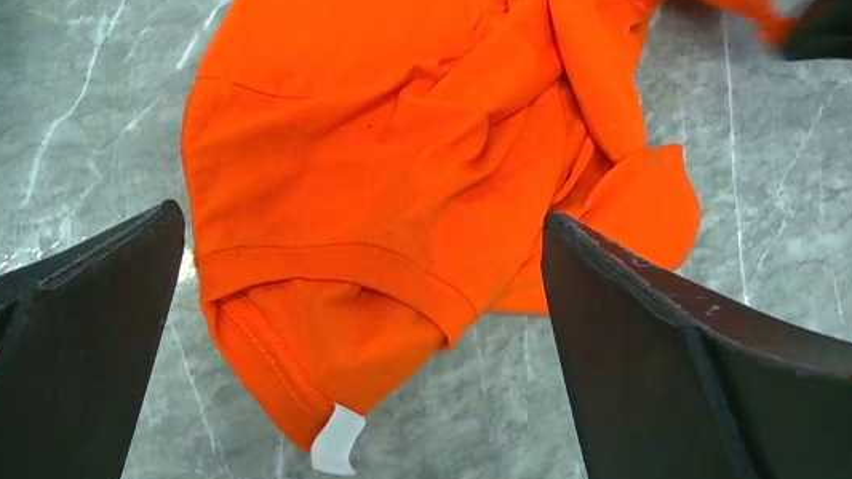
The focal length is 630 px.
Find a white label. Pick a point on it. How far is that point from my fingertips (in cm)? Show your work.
Where the fingertips would meet: pixel (359, 223), depth ~ 14.9 cm
White label: pixel (334, 441), depth ~ 28.4 cm
Ahead = object depth - fingertip depth = 28.4 - 14.9 = 13.5 cm
Right of the fingertips ~ -1.7 cm
Down from the fingertips ~ 11.6 cm
Distance = sqrt(ahead**2 + right**2 + down**2) = sqrt(13.5**2 + (-1.7)**2 + 11.6**2) = 17.9 cm
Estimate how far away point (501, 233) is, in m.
0.328
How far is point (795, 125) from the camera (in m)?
0.453
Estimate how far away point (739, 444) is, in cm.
6.6
